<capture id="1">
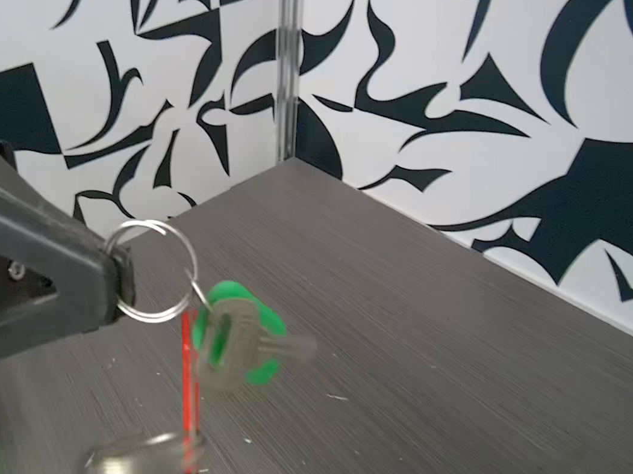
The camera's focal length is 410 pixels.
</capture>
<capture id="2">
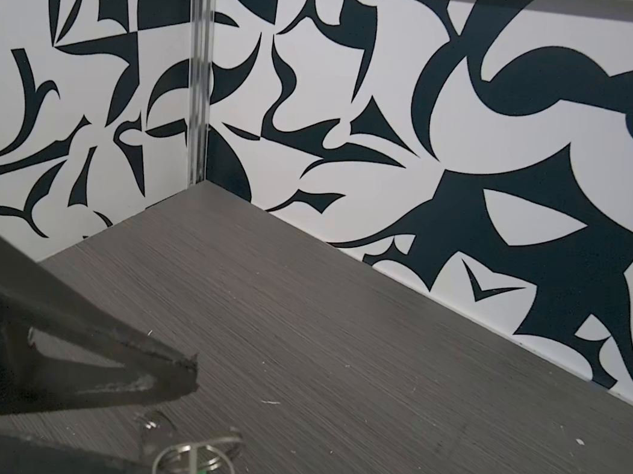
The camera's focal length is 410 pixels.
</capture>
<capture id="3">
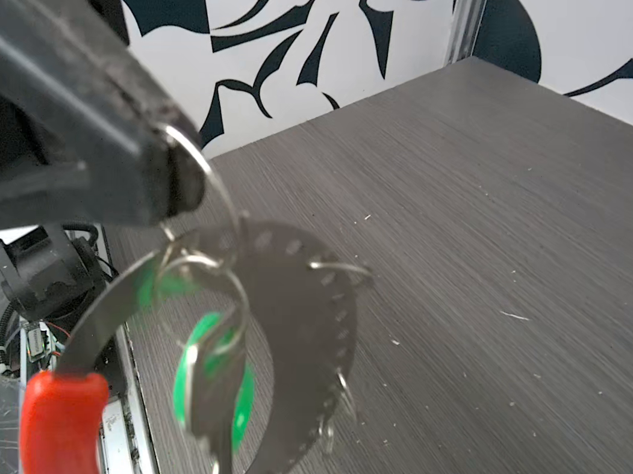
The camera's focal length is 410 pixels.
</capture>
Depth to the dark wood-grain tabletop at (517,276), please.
roughly 51 centimetres

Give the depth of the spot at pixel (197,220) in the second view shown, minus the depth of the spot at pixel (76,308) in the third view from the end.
68 centimetres

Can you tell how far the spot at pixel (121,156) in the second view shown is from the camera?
roughly 73 centimetres

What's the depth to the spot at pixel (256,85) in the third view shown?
roughly 73 centimetres

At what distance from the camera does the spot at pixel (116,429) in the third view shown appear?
roughly 35 centimetres

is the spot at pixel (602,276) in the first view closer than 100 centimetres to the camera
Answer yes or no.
yes

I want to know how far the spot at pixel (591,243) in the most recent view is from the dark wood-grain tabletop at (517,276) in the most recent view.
roughly 9 centimetres

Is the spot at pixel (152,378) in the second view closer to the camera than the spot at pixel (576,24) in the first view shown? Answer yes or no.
yes

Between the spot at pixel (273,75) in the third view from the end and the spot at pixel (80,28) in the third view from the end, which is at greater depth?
the spot at pixel (273,75) in the third view from the end

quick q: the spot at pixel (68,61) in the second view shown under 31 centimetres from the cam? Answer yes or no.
no

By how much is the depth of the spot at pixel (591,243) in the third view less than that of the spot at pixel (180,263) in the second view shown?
11 centimetres

